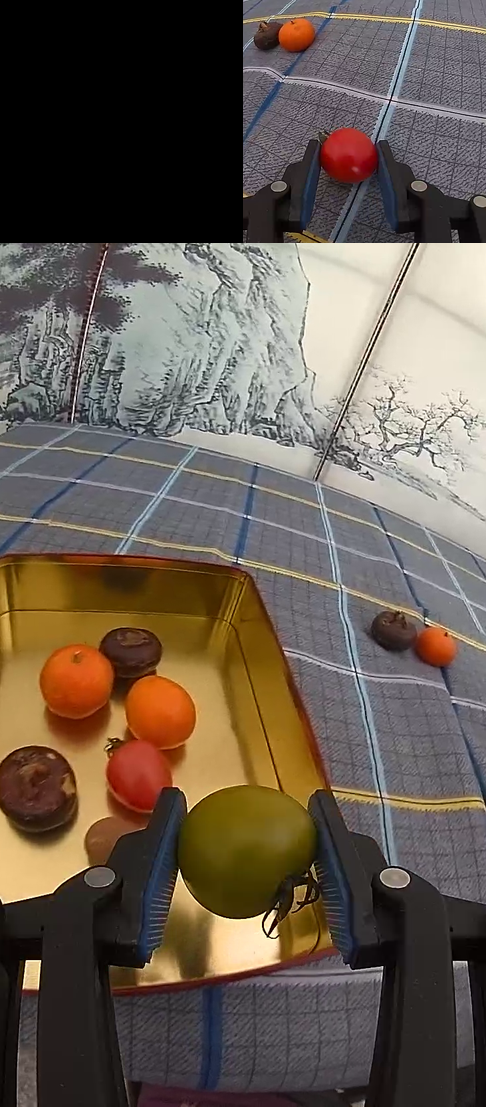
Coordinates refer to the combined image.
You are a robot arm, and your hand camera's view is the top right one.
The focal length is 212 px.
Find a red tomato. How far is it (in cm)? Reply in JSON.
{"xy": [348, 155], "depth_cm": 10.6}
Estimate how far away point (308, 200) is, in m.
0.077
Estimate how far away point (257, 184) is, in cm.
12.5
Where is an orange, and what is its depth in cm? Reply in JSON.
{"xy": [296, 35], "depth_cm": 20.3}
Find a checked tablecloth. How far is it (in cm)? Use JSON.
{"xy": [452, 65], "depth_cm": 16.1}
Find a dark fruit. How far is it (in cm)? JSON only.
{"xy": [267, 36], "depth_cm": 22.3}
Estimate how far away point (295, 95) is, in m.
0.177
